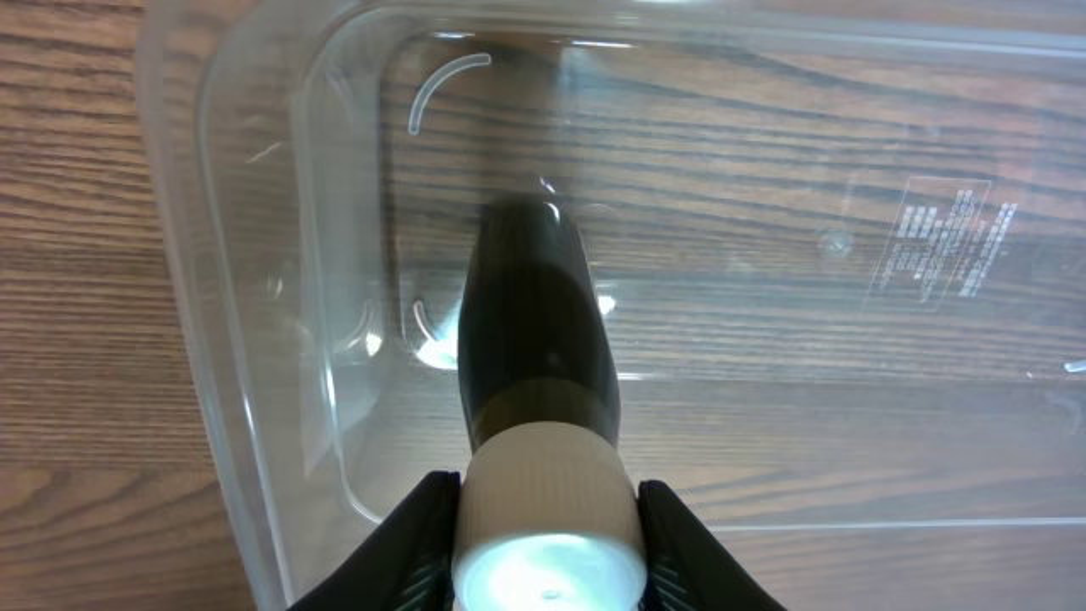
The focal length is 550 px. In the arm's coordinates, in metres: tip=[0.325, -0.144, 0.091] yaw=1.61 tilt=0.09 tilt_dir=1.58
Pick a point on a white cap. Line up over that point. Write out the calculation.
White cap: pixel (548, 557)
Where the gripper would land: (539, 502)
Error right in the picture ~ 0.000 m
Error up in the picture ~ 0.008 m (as if seen from straight overhead; perspective puts the point's pixel below the landing spot)
Picture right, in the arm's axes = (cos(yaw), sin(yaw)) = (cos(1.61), sin(1.61)) = (-0.039, 0.999)
Picture up, in the arm's axes = (-sin(yaw), cos(yaw)) = (-0.999, -0.039)
Move = error right * picture right + error up * picture up = 0.000 * (-0.039, 0.999) + 0.008 * (-0.999, -0.039) = (-0.008, 0.000) m
Goal = tip + move = (0.325, -0.144) + (-0.008, 0.000) = (0.317, -0.144) m
Distance to move = sqrt((-0.008)**2 + 0.000**2) = 0.008 m
Lined up to begin with (within 0.02 m)? 0.008 < 0.02, so yes
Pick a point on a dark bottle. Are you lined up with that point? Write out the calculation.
Dark bottle: pixel (533, 350)
Where the gripper would land: (539, 502)
Error right in the picture ~ 0.001 m
Error up in the picture ~ 0.017 m
Picture right, in the arm's axes = (cos(yaw), sin(yaw)) = (cos(1.61), sin(1.61)) = (-0.039, 0.999)
Picture up, in the arm's axes = (-sin(yaw), cos(yaw)) = (-0.999, -0.039)
Move = error right * picture right + error up * picture up = 0.001 * (-0.039, 0.999) + 0.017 * (-0.999, -0.039) = (-0.017, 0.000) m
Goal = tip + move = (0.325, -0.144) + (-0.017, 0.000) = (0.308, -0.144) m
Distance to move = sqrt((-0.017)**2 + 0.000**2) = 0.017 m
Lined up (within 0.02 m)? 0.017 < 0.02, so yes
